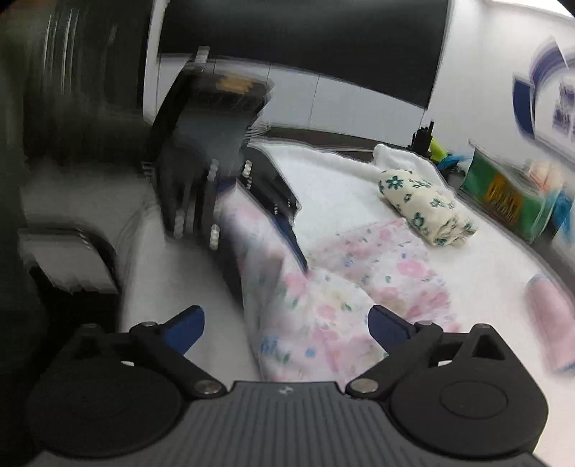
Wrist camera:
measured distance pixel 285,215 to pixel 438,54 (m): 2.7
nearer to lens (pixel 479,211 / pixel 285,215): pixel 285,215
pixel 438,54/pixel 331,204 closer to camera: pixel 331,204
closer to camera (pixel 346,102 vs pixel 339,24): pixel 339,24
pixel 482,102 depth estimate (m): 1.9
straight-line distance pixel 482,102 to pixel 346,102 (m): 1.5
